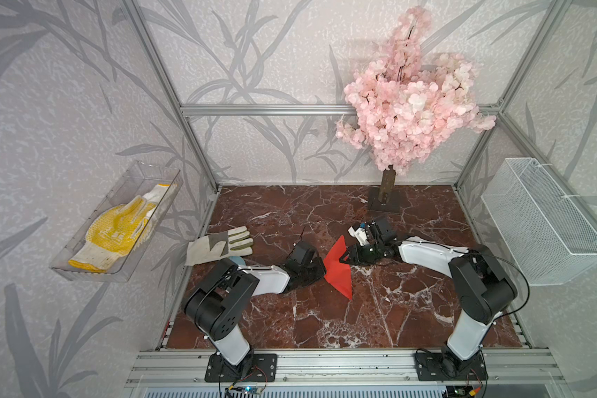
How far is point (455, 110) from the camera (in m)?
0.67
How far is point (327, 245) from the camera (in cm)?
101.9
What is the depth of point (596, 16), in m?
0.65
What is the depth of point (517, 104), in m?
0.91
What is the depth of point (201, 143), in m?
1.09
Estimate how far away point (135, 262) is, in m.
0.62
